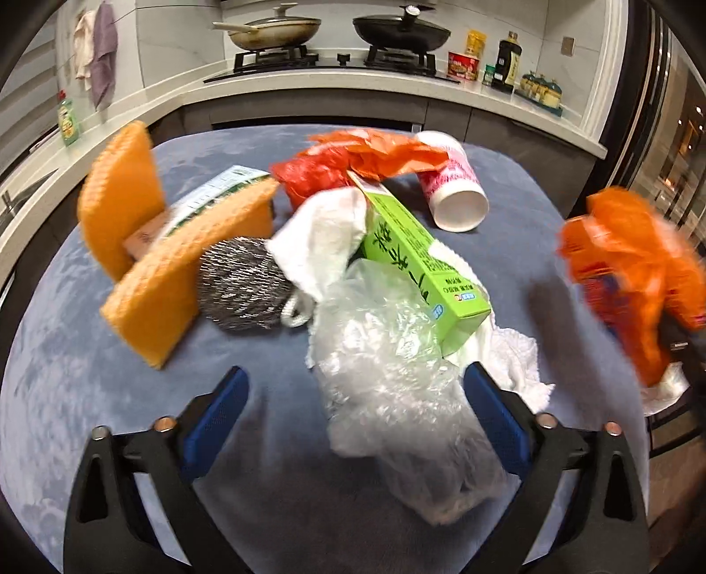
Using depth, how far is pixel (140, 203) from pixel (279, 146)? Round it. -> 10 in
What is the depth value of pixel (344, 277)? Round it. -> 5 in
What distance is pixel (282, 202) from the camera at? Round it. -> 10 in
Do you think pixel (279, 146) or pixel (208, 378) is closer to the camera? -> pixel (208, 378)
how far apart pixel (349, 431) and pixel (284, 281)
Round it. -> 3 in
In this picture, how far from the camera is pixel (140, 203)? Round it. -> 5 in
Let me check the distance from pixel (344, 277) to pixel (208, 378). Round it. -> 4 in
